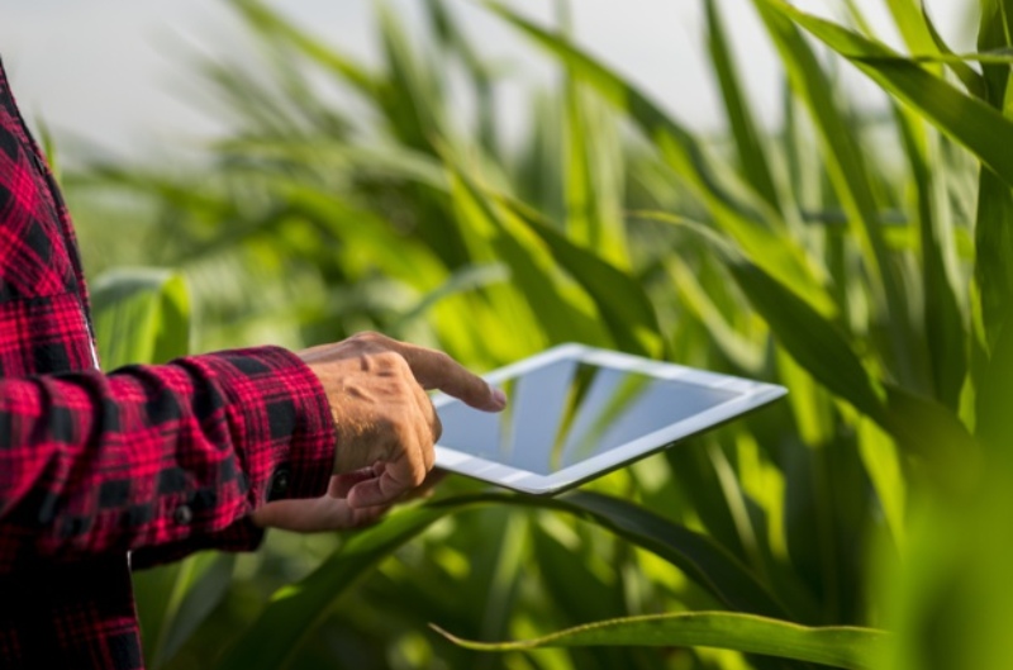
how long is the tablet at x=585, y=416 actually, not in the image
0.7 feet
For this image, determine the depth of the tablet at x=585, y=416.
3.9 feet
